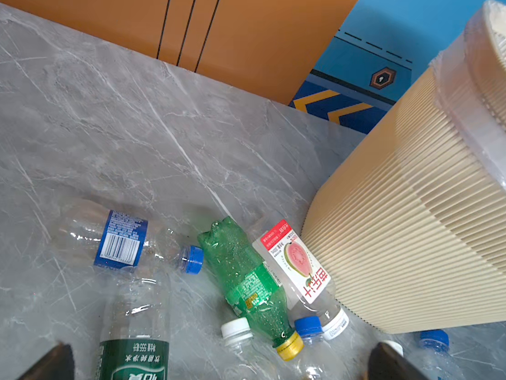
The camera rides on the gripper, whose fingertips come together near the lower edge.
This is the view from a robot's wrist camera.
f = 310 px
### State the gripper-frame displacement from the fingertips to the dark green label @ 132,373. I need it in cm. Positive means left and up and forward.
[7.3, -15.6, 10.2]

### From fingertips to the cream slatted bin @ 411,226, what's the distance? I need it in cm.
27.2

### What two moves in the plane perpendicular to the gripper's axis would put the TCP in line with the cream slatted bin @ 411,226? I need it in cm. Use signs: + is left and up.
[-18.5, -7.7]

